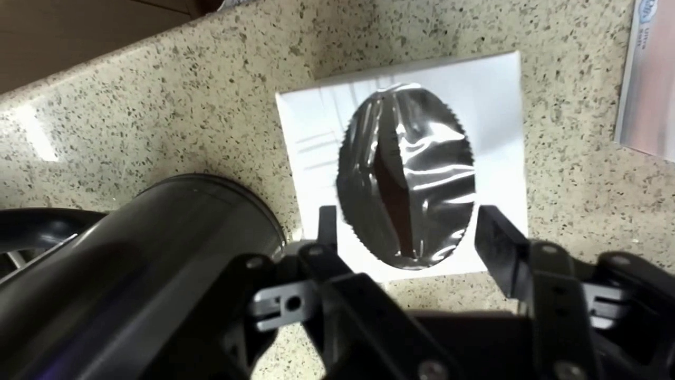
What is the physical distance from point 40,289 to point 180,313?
70 millimetres

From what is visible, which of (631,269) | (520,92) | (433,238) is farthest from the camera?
(433,238)

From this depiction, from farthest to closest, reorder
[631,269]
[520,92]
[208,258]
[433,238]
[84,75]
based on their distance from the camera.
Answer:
1. [84,75]
2. [208,258]
3. [433,238]
4. [520,92]
5. [631,269]

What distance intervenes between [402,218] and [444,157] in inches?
1.54

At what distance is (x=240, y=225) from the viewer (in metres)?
0.299

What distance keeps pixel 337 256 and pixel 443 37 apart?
0.226 metres

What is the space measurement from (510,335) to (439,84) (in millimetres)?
116

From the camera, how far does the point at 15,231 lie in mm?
274

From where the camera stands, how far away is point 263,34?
29.5 cm

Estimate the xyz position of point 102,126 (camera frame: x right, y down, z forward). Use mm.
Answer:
(-202, -55, 329)

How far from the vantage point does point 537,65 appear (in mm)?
287

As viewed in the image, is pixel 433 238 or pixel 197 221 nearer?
pixel 433 238

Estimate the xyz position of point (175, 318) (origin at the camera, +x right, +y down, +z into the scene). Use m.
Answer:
(-0.096, 0.074, 0.225)

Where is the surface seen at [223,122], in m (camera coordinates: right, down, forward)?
(-0.096, -0.057, 0.319)

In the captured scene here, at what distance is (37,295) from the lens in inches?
7.25

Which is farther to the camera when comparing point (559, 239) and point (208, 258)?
point (559, 239)

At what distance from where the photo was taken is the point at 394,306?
0.091m

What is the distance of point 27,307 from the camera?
17.6 centimetres

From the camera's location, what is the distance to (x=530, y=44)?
0.283m

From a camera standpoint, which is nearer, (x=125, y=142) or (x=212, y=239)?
(x=212, y=239)

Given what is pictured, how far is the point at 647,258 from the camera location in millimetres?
327

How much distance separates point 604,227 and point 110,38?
2.480 feet

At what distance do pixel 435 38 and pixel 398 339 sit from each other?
0.260 meters
